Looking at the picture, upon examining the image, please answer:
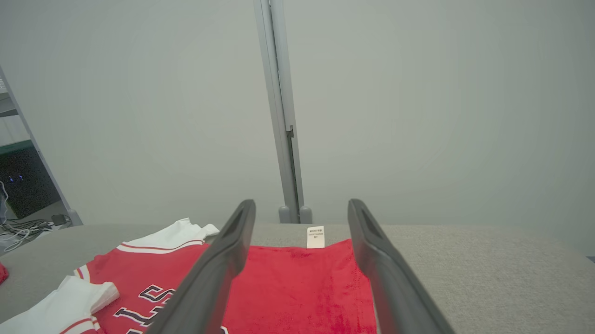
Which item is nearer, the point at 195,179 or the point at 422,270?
the point at 422,270

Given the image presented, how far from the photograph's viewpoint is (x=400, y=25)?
0.517 meters

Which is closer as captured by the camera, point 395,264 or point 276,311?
point 395,264

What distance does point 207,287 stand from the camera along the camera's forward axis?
6.6 cm

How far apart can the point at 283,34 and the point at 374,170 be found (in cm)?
43.1

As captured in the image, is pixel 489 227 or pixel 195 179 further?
pixel 195 179

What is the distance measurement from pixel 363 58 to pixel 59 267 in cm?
74.4

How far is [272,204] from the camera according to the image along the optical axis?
2.514 feet

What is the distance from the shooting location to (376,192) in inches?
26.71

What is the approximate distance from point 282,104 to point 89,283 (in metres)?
0.559

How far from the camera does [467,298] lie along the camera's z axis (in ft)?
0.790

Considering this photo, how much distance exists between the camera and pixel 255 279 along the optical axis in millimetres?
289

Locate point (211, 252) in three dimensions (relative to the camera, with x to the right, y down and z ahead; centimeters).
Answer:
(-2.9, 2.3, 7.7)

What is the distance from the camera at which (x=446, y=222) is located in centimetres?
66.3

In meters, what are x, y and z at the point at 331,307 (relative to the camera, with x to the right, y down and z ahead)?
(0.036, 0.129, 0.236)

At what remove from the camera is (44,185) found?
1.600m

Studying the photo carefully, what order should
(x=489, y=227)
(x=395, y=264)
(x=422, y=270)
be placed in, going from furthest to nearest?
(x=489, y=227) > (x=422, y=270) > (x=395, y=264)

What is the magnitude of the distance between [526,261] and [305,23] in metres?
0.630

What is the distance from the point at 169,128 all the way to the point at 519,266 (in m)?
0.870

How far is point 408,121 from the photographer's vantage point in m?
0.587

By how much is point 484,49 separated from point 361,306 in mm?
616

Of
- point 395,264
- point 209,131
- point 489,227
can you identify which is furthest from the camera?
point 209,131

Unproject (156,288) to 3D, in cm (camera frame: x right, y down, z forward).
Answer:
(-18.0, 13.5, 29.1)
